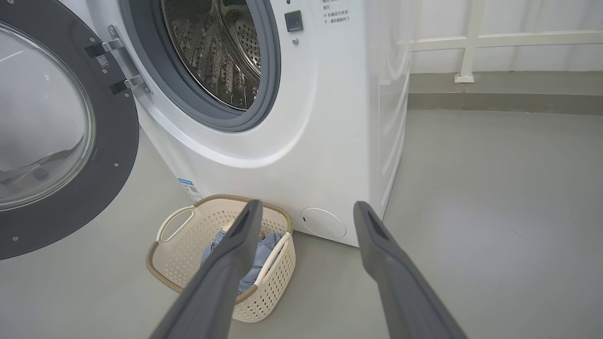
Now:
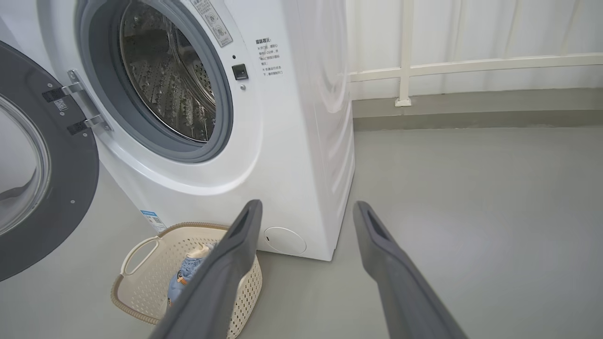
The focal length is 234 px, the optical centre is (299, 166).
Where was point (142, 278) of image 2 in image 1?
[177, 246]
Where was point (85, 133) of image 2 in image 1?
[126, 94]
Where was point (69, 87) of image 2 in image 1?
[108, 44]
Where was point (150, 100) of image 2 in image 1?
[191, 63]
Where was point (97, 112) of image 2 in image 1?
[137, 72]
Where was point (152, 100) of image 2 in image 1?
[193, 64]
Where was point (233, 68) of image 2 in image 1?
[286, 16]
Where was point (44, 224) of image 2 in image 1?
[86, 185]
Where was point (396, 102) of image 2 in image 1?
[456, 78]
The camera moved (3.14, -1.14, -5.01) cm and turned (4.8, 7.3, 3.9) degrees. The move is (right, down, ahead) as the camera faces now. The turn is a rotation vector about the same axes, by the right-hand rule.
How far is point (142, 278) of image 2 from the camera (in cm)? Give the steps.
Match in image 1: (177, 246)
Lens distortion: small
Without the rotation = (177, 246) rotated by (-4.8, -7.3, -3.9) degrees = (138, 286)
Disparity in y = 286 - 278 = 8 px, too small to triangulate
Depth ~ 50.6 cm
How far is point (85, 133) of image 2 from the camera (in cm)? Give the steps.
Match in image 1: (126, 94)
Lens distortion: too large to triangulate
Depth ~ 47.2 cm
